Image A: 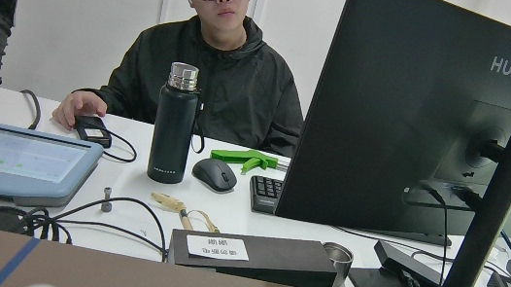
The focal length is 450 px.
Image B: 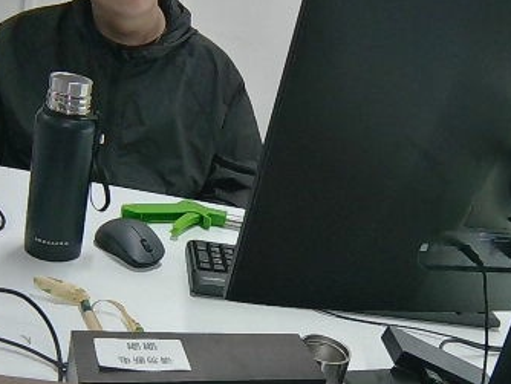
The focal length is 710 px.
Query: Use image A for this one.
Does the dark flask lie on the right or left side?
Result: Left
